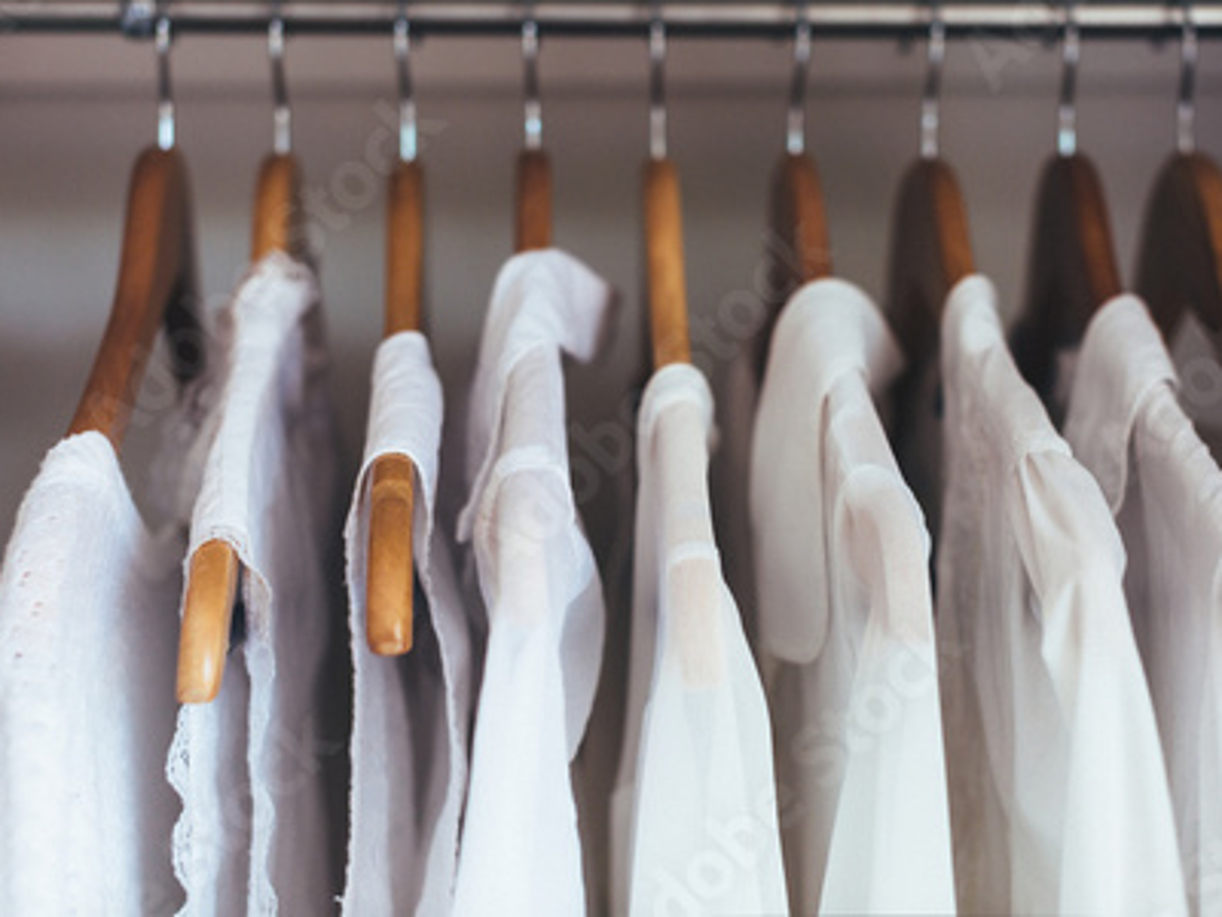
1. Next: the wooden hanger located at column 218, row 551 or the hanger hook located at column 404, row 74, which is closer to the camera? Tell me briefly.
The wooden hanger is closest.
